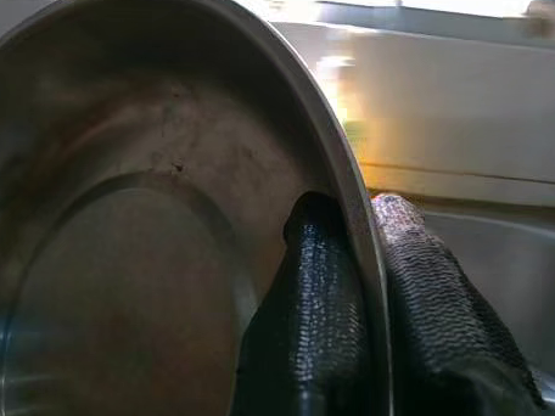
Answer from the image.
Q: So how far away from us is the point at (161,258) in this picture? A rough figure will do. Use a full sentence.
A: The point at (161,258) sits 15 centimetres from the camera.
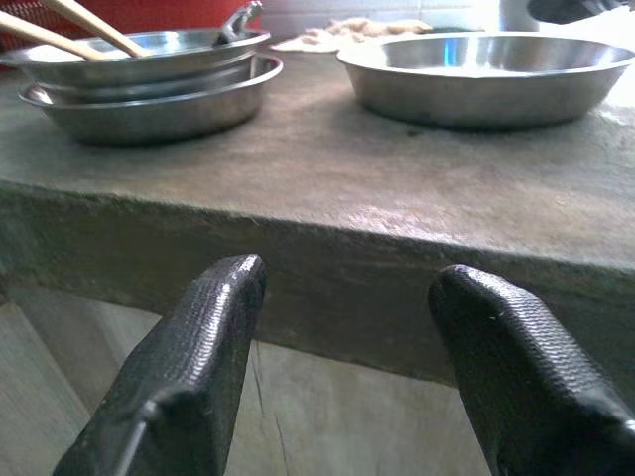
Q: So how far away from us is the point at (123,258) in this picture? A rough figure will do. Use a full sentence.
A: The point at (123,258) sits 21 centimetres from the camera.
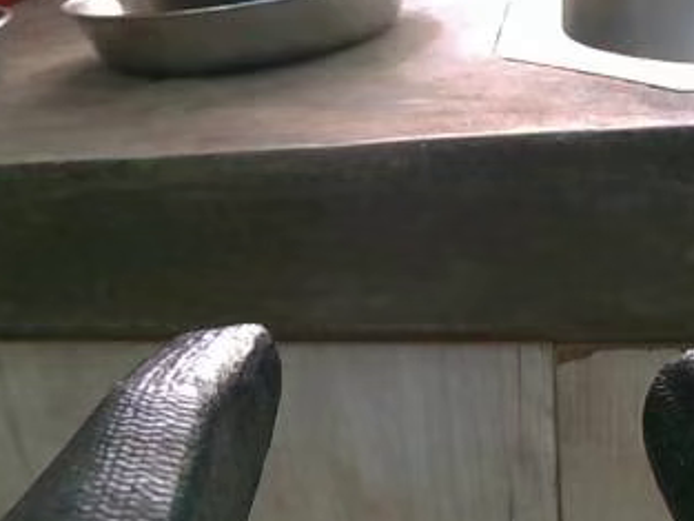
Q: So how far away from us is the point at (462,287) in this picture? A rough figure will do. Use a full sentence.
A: The point at (462,287) sits 33 centimetres from the camera.
